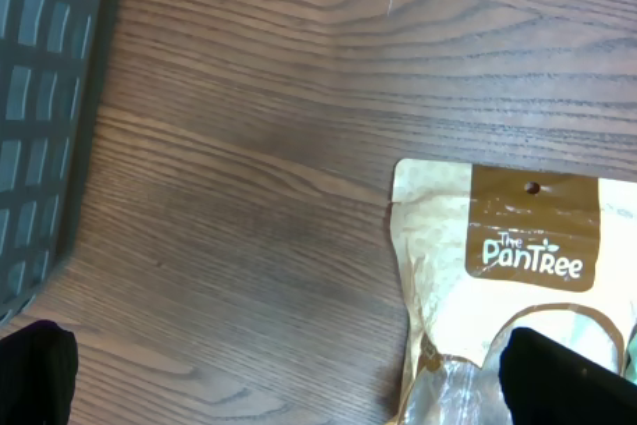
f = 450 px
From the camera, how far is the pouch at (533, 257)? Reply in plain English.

In this image, the depth of the pouch at (533, 257) is roughly 24.6 centimetres.

